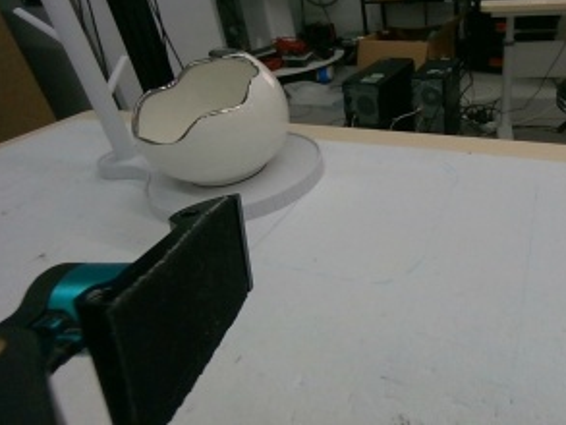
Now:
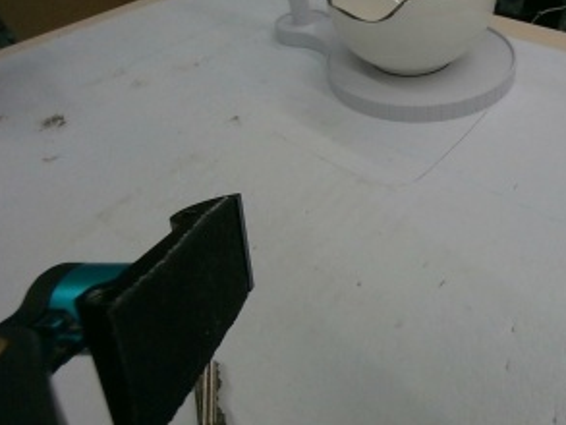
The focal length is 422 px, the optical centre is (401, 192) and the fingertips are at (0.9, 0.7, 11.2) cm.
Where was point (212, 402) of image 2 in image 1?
out of view
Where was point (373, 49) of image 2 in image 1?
[183, 167]
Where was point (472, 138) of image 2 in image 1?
[281, 227]
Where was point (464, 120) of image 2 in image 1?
[275, 214]
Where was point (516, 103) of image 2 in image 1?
[323, 191]
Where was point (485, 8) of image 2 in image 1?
[279, 118]
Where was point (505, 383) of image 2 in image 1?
out of view
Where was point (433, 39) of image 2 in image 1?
[235, 150]
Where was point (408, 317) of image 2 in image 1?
[202, 399]
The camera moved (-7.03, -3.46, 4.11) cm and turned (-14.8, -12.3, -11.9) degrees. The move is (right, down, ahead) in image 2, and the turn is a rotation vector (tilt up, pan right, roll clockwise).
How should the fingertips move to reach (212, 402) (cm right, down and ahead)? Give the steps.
In image 1: out of view, so can't triangulate
Estimated depth ≈ 18.1 cm
Right of the camera = (x - centre x) * depth / focal length = (212 - 401) * 18.1 / 422 = -8.1 cm
Down from the camera = (y - centre y) * depth / focal length = (402 - 192) * 18.1 / 422 = 9.0 cm
From the fingertips = (right, down, depth) - fingertips = (-8.1, 9.0, 18.1) - (0.9, 0.7, 11.2) = (-9.0, 8.3, 6.9) cm
Would the fingertips close on that exact spot? no
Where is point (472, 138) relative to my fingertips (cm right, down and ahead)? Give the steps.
In image 1: (281, 227)
Lens distortion: small
Without the rotation = (281, 227) rotated by (14.8, 12.3, 11.9) degrees = (380, 102)
Shift in x = 380 - 472 = -92 px
Pixels from centre = 380 - 401 = -21 px
Depth = (focal length * move right - pixels from centre * move ahead) / shift = (422 * (-7.03) - (-21) * 4.11) / (-92) = (-2966.66 - (-86.31)) / (-92) = -2880.35 / (-92) = 31.3 cm
Right of the camera = (x - centre x) * depth / focal length = (472 - 401) * 31.3 / 422 = 5.3 cm
Down from the camera = (y - centre y) * depth / focal length = (138 - 192) * 31.3 / 422 = -4.0 cm
From the fingertips = (right, down, depth) - fingertips = (5.3, -4.0, 31.3) - (0.9, 0.7, 11.2) = (4.4, -4.7, 20.1) cm
Would the fingertips close on that exact spot? no
